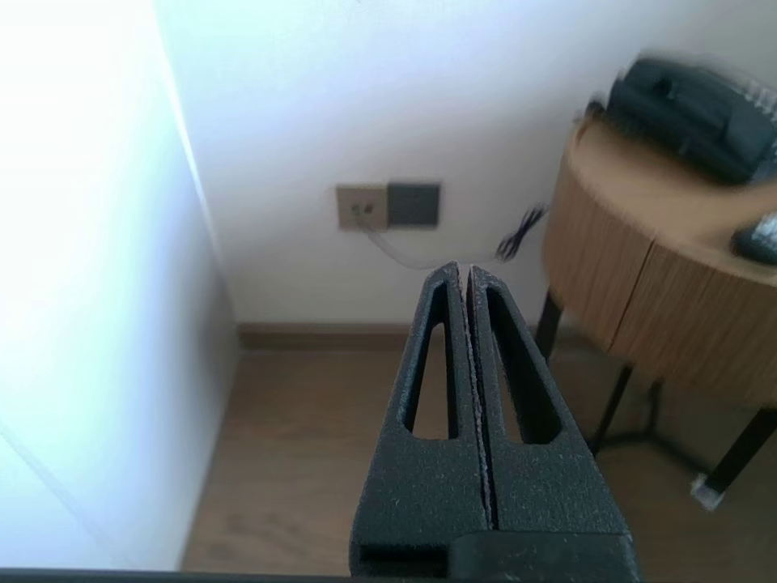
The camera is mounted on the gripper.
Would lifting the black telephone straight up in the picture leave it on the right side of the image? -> Yes
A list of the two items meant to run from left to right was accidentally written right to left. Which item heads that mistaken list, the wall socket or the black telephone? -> The black telephone
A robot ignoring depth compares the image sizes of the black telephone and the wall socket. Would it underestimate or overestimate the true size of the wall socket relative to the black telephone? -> Underestimate
